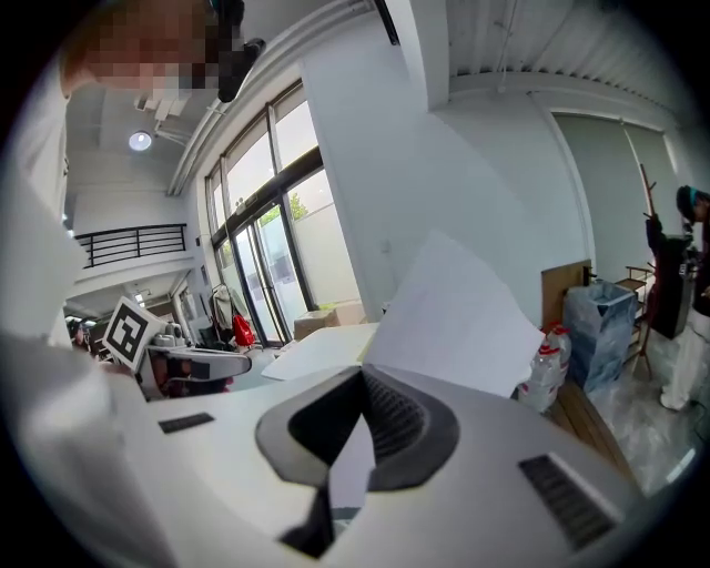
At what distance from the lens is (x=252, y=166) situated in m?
2.474

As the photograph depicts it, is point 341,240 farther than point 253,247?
No

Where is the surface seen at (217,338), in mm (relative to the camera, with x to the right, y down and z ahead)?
(-3057, 1203, 2920)

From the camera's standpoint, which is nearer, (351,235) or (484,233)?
(484,233)

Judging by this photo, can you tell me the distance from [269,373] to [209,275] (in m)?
4.003

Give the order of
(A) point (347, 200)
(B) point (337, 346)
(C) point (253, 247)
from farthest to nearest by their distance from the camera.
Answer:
(C) point (253, 247), (A) point (347, 200), (B) point (337, 346)

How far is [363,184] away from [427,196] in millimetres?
615

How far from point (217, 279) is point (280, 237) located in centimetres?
250.8

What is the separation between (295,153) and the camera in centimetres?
205.0

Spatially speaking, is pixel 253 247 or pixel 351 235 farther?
pixel 253 247

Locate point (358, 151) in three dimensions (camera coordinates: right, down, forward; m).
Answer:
(0.001, -1.312, 1.413)

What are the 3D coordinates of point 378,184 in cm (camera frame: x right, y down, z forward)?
(18.6, -91.7, 141.9)

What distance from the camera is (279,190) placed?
2.205m

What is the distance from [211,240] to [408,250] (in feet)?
15.417

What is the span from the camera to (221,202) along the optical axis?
3092 mm

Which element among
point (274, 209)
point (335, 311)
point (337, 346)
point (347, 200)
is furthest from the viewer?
point (274, 209)

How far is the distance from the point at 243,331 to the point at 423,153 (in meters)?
3.688

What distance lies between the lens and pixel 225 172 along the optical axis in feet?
9.407

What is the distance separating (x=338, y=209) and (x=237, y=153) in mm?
3357

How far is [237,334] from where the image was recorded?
2675 mm

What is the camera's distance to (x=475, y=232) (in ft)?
3.881

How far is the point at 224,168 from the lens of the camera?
9.335ft

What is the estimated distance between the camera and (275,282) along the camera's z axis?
2.663m
